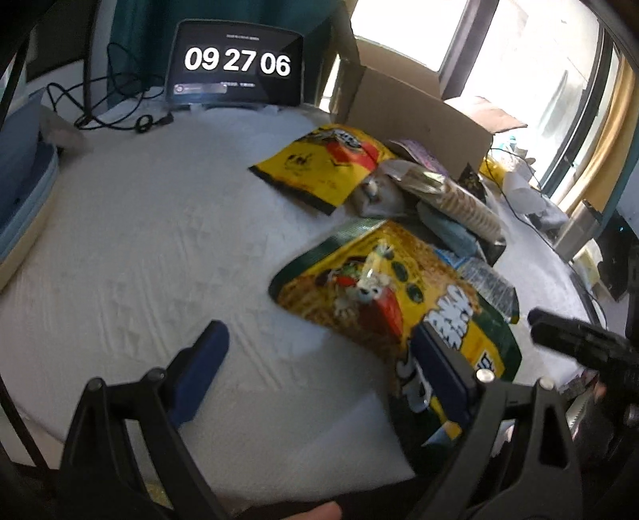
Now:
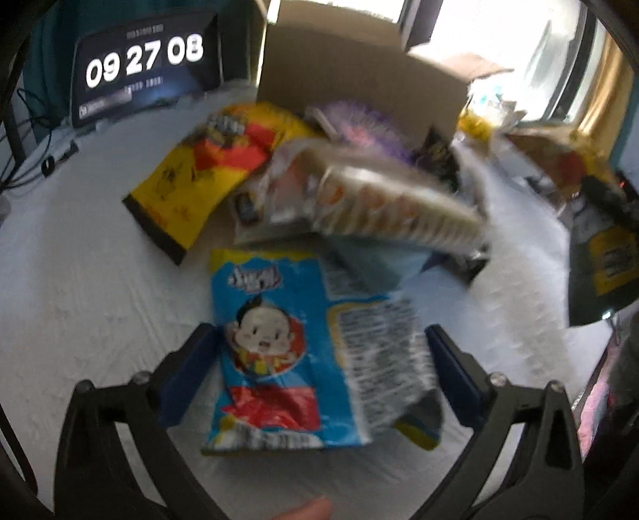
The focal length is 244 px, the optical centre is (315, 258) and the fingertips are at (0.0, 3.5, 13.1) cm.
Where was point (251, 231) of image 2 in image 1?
[374, 206]
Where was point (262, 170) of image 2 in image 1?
[374, 173]
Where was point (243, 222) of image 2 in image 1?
[370, 199]
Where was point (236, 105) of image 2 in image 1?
[340, 125]
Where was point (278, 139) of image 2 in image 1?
[380, 156]
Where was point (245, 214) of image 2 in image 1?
[371, 195]
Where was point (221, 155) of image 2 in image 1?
[352, 156]
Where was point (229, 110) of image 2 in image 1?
[341, 127]
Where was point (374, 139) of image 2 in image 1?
[435, 168]
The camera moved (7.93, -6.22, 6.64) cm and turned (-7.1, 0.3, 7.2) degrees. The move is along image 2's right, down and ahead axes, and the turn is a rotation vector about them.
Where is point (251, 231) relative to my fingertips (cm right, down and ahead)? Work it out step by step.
In image 1: (374, 206)
Lens distortion: small
Corrected for the turn = (374, 206) rotated by (7.1, -0.3, -7.2) degrees = (366, 166)
Disparity in x = 366 − 251 = 115 px
Pixels from centre = 366 − 315 = 51 px
Depth = (focal length × move right − pixels from centre × move ahead) ÷ disparity = (244 × 7.93 − 51 × 6.64) ÷ 115 = (1934.92 − 338.64) ÷ 115 = 1596.28 ÷ 115 = 13.9 cm
Right of the camera ≈ -3.8 cm
Down from the camera ≈ -1.6 cm
From the fingertips = (right, down, depth) − fingertips = (-3.8, -1.6, 13.9) − (0.0, 3.5, 13.1) = (-3.8, -5.1, 0.8) cm
Between the fingers? no
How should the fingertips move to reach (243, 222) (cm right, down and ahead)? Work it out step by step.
In image 1: (370, 199)
Lens distortion: small
Corrected for the turn = (370, 199) rotated by (7.1, -0.3, -7.2) degrees = (361, 159)
Disparity in x = 361 − 243 = 118 px
Pixels from centre = 361 − 315 = 46 px
Depth = (focal length × move right − pixels from centre × move ahead) ÷ disparity = (244 × 7.93 − 46 × 6.64) ÷ 118 = (1934.92 − 305.44) ÷ 118 = 1629.48 ÷ 118 = 13.8 cm
Right of the camera ≈ -4.3 cm
Down from the camera ≈ -2.1 cm
From the fingertips = (right, down, depth) − fingertips = (-4.3, -2.1, 13.8) − (0.0, 3.5, 13.1) = (-4.3, -5.6, 0.7) cm
Between the fingers? no
